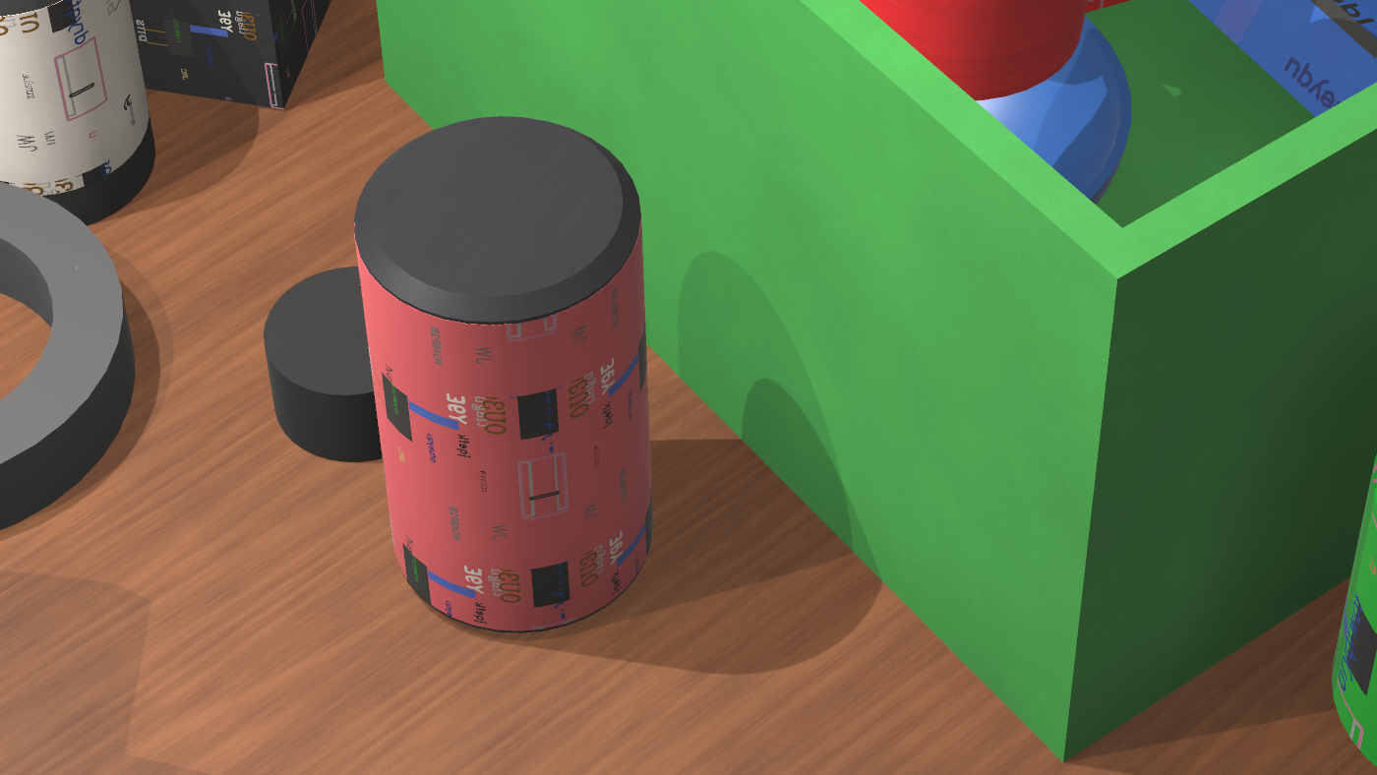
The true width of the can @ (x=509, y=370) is 6.4cm.
